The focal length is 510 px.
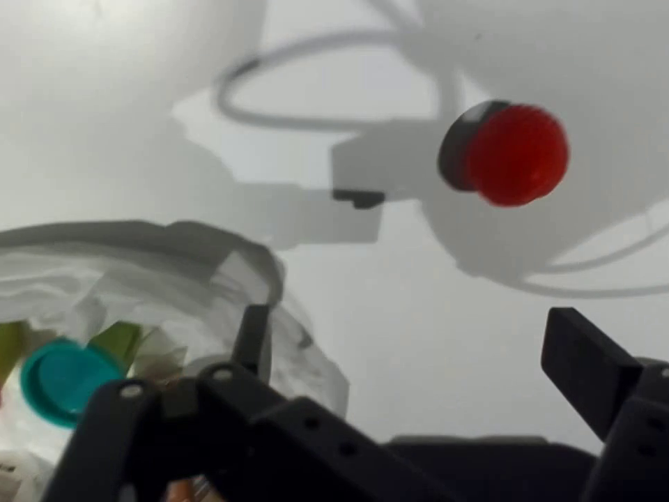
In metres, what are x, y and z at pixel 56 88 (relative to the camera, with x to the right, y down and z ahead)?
(-0.130, -0.076, 0.233)

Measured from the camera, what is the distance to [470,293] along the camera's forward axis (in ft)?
1.025

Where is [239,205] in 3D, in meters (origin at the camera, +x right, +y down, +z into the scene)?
(-0.051, -0.024, 0.271)

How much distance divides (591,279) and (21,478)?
0.390 metres

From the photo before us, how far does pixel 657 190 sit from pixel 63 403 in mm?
336

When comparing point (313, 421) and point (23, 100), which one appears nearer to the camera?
point (313, 421)

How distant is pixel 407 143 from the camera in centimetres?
26.1

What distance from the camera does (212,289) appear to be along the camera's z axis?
27.3 cm

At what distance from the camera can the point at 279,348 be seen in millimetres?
293

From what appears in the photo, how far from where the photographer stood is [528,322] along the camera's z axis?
0.327m

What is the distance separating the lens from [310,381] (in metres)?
0.309

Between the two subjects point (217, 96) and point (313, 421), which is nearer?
point (313, 421)

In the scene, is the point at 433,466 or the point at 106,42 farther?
the point at 106,42

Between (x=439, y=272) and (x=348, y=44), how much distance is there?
138mm

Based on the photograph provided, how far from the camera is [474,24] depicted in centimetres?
23.4

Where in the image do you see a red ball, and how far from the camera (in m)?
[519,154], 0.223 m

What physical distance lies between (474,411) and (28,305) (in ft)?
0.943

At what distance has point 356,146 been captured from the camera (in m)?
0.259
